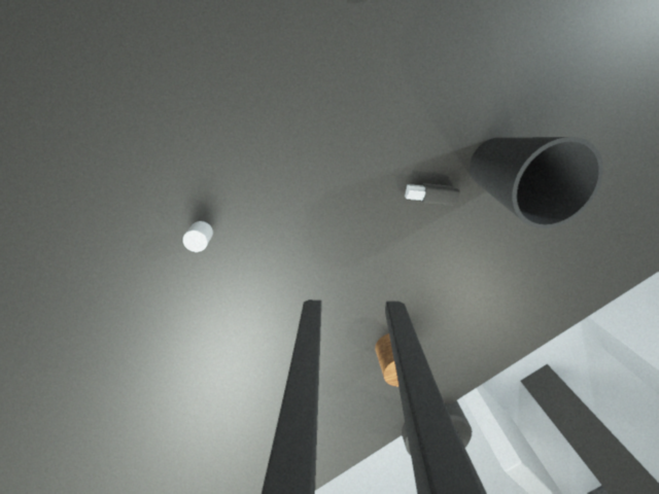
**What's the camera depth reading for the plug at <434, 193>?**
Roughly 30.6 centimetres

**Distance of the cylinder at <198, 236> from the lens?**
Roughly 29.2 centimetres

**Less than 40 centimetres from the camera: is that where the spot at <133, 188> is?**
Yes

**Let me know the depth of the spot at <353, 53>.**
Roughly 26.7 centimetres

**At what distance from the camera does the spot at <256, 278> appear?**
Roughly 34.1 centimetres

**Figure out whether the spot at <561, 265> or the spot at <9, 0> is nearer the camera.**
The spot at <9, 0>

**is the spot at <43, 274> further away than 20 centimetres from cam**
Yes

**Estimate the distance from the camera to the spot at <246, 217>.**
Roughly 31.4 centimetres

